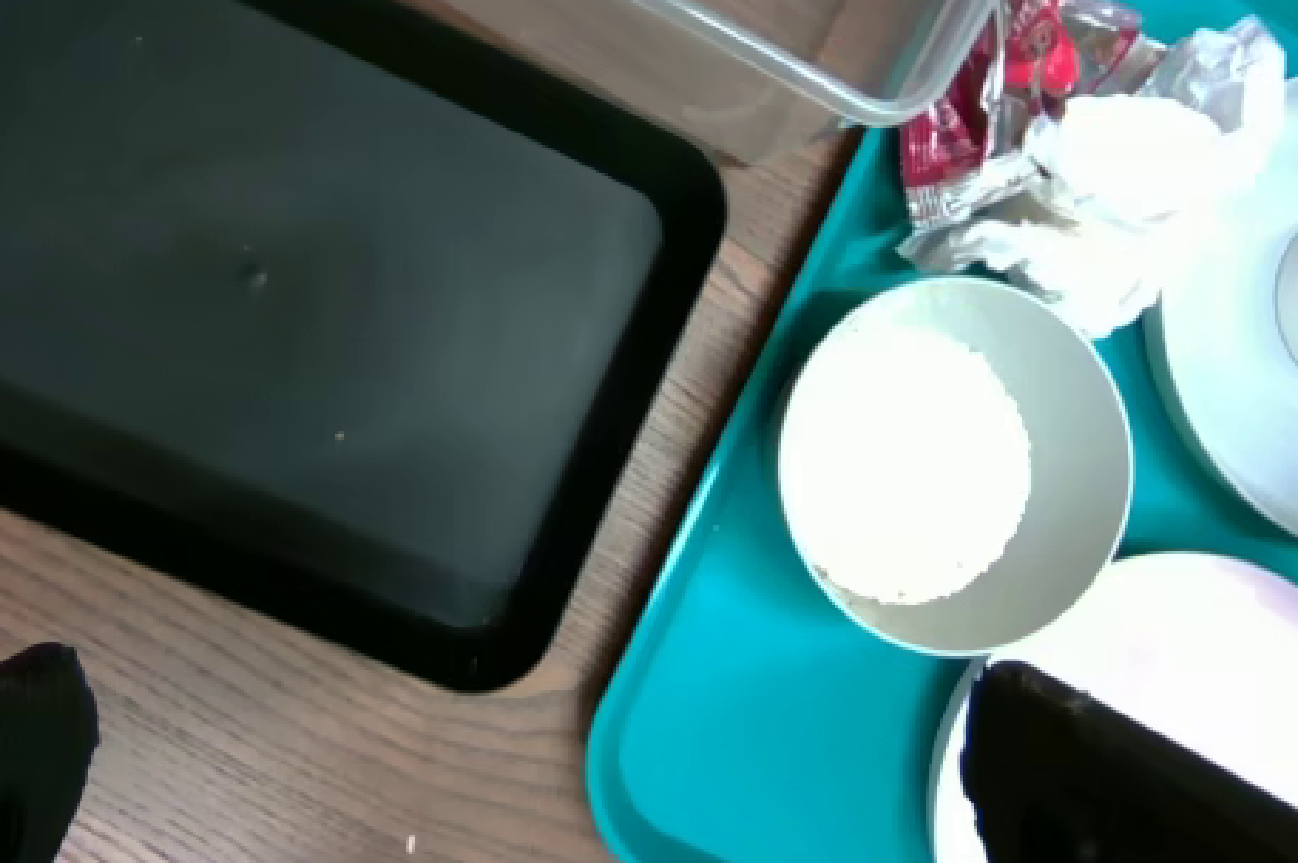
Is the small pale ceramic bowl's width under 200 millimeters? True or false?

True

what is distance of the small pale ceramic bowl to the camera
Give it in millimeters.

310

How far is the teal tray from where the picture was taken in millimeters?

328

